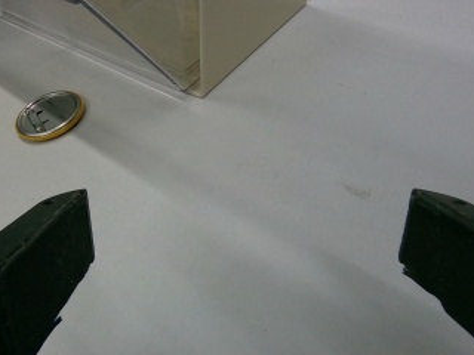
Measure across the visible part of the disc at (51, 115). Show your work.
Actual span ≈ 4.2 cm
Edge pixels: (18, 132), (81, 100)
Apparent span = √((81 − 18)² + (132 − 100)²) = 71 px
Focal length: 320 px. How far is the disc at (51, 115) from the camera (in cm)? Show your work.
Depth = focal length × actual span ÷ apparent span = 320 × 4.2 ÷ 71 = 18.9 cm
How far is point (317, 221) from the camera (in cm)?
13.3
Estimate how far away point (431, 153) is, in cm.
14.6
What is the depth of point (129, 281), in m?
0.129
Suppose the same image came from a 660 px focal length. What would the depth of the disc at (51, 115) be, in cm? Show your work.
Depth = focal length × actual span ÷ apparent span = 660 × 4.2 ÷ 71 = 39.0 cm
